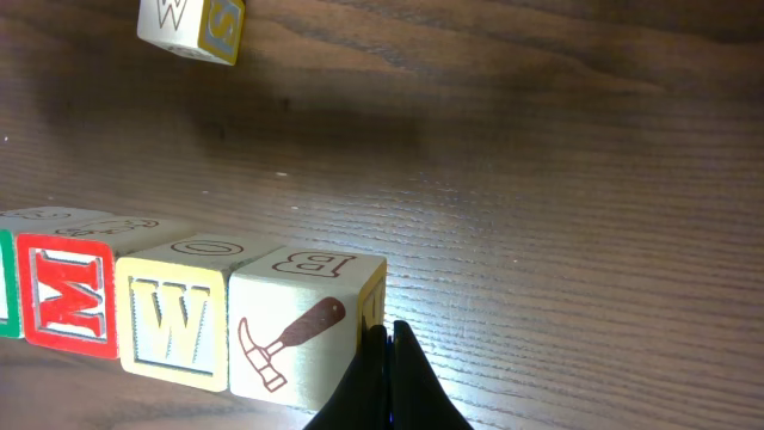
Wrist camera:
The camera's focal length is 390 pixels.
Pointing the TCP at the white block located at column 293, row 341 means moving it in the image up.
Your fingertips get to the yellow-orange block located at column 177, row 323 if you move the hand 44 millimeters left, 14 millimeters up and 5 millimeters back.
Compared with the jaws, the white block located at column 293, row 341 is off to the left.
